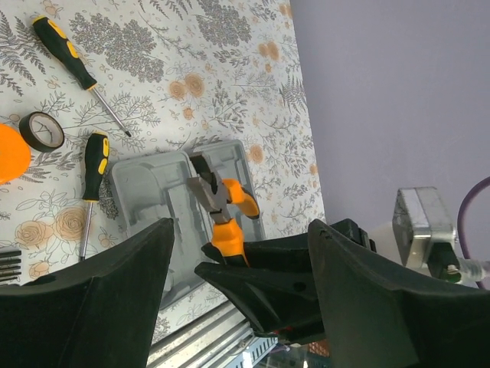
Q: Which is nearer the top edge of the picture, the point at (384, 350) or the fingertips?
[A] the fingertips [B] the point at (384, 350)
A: [A]
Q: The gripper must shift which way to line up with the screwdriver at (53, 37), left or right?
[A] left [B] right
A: [A]
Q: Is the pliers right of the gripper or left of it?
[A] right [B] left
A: [B]
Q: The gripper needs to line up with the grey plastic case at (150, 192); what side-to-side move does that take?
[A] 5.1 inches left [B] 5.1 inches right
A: [A]
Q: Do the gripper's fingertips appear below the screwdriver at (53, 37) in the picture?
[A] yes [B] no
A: [A]
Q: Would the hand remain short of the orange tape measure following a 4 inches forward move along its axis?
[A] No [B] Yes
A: [B]
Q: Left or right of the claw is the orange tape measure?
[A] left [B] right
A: [A]
